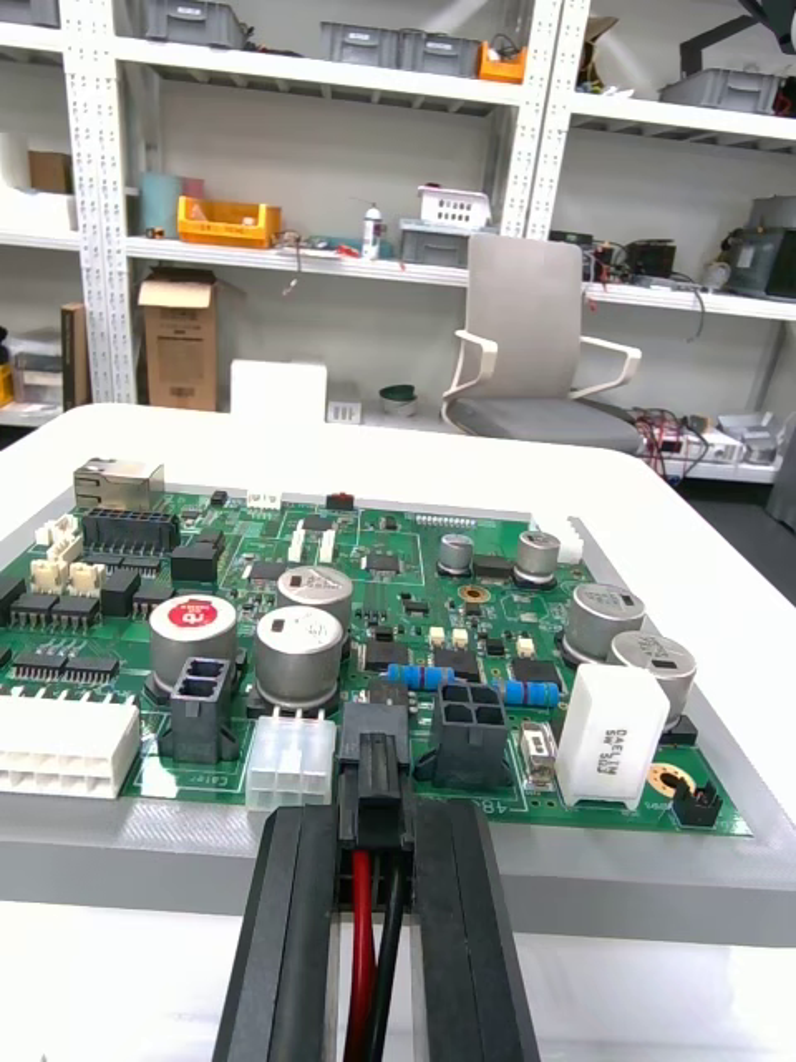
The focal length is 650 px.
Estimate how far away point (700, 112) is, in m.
2.150
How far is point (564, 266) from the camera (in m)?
2.113
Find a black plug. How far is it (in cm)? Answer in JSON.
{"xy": [373, 777], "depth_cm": 10.8}
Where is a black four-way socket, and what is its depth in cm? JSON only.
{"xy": [468, 727], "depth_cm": 12.1}
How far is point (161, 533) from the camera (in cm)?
19.9
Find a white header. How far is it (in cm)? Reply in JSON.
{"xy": [291, 767], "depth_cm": 11.5}
